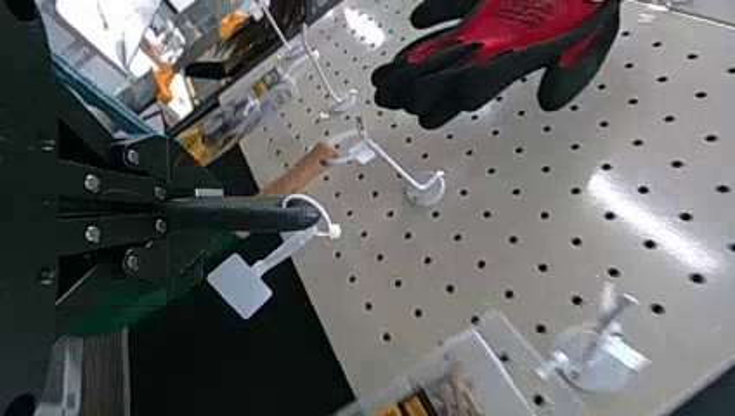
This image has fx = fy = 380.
- the spot at (683, 68) further from lens than the spot at (689, 174)
Answer yes or no.
- yes
- When you look at this photo, can you tell me which of the two, the spot at (673, 382) or the spot at (335, 84), is positioned farther away from the camera that took it?
- the spot at (335, 84)
- Quick one: depth of the spot at (117, 110)?
- approximately 25.1 centimetres
- Could you estimate how far the spot at (118, 47) is from the camera?
- approximately 121.7 centimetres
